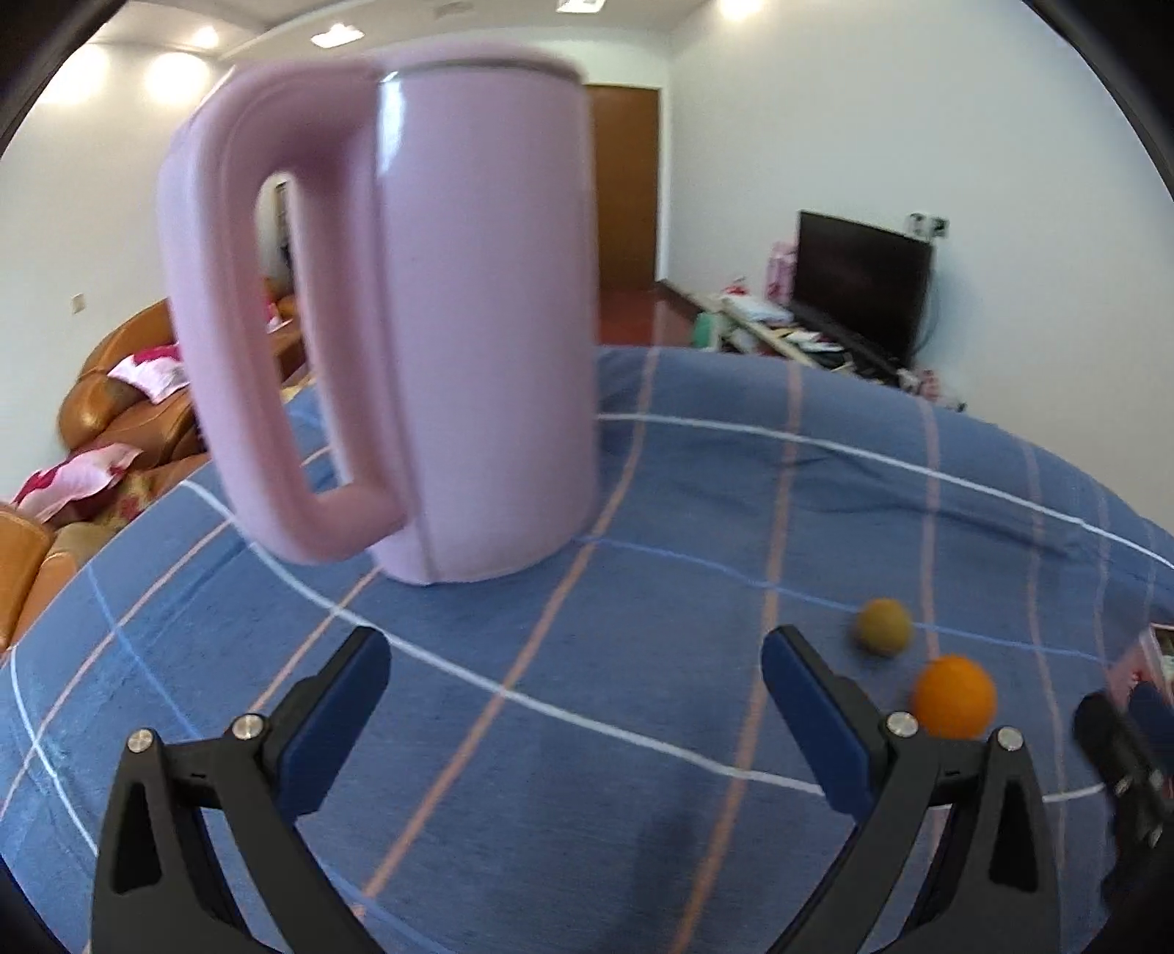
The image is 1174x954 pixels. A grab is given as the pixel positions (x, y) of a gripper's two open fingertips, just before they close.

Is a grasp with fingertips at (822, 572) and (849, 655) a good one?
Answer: No

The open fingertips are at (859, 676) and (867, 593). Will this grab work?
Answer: Yes

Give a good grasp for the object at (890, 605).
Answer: [[820, 652], [927, 622]]

